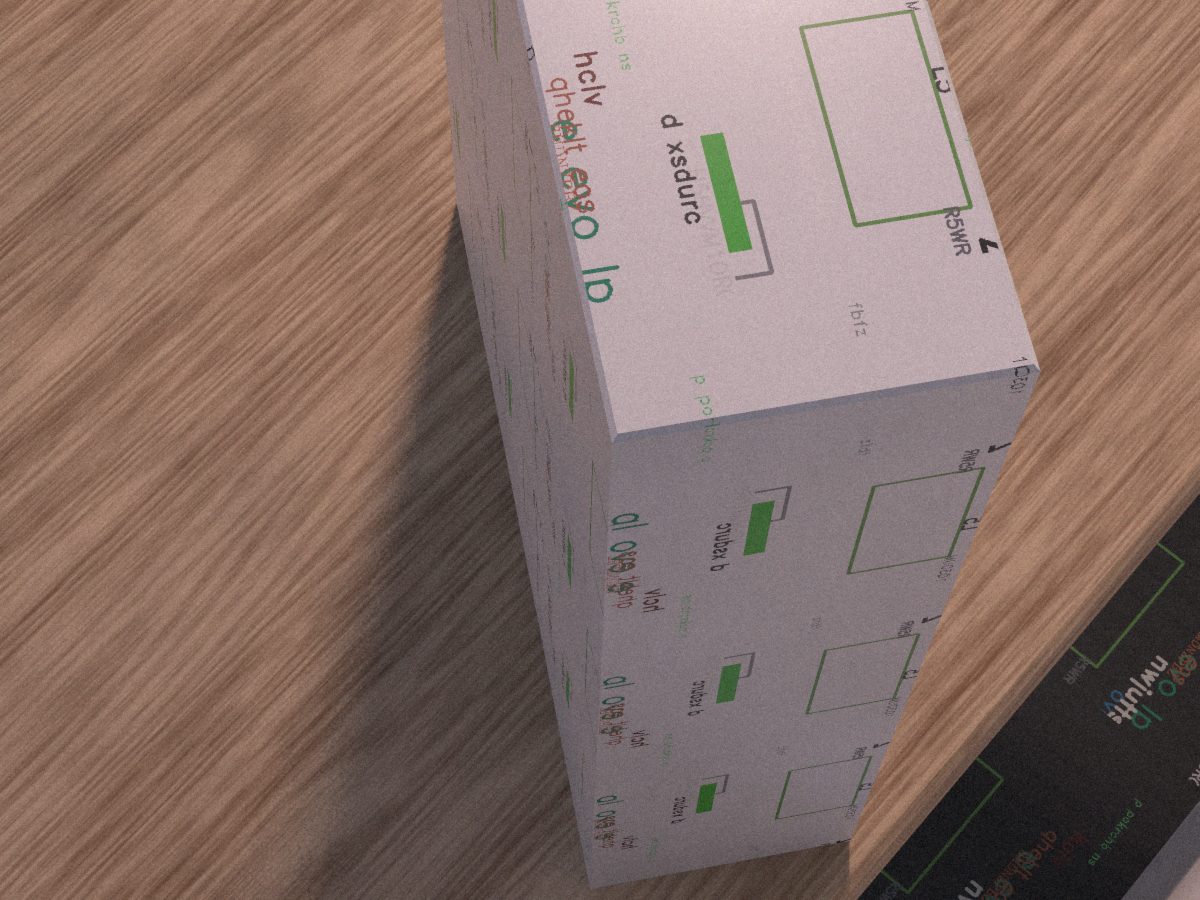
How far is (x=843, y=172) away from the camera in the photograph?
0.986ft

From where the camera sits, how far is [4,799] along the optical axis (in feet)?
1.57

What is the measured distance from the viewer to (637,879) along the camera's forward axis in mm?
473

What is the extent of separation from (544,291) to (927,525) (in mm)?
65

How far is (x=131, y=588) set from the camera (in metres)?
0.50

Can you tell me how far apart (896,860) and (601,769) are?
39.00 inches

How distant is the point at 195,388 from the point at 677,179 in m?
0.24

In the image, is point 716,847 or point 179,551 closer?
point 716,847

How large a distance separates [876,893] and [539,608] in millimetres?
912

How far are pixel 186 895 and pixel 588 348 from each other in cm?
22.0

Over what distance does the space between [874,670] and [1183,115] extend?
227 mm

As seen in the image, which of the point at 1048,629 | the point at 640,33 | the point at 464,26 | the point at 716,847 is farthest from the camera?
the point at 1048,629

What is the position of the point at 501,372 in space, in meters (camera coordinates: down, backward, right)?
(-0.016, -0.479, -0.020)

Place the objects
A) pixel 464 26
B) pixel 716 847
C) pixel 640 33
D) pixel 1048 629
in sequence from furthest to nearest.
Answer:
pixel 1048 629, pixel 716 847, pixel 464 26, pixel 640 33

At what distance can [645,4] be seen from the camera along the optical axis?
0.31 metres

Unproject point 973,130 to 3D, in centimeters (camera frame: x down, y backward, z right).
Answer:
(-7.5, -55.2, 8.7)

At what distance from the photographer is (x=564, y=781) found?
48.3cm

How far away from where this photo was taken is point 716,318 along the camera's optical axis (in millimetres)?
291

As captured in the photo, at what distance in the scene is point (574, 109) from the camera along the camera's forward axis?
304mm

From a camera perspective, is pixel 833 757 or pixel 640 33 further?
pixel 833 757

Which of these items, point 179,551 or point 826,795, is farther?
point 179,551

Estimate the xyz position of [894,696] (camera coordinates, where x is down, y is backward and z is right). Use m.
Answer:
(0.041, -0.397, 0.049)

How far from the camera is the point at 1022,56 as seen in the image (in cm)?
56.1
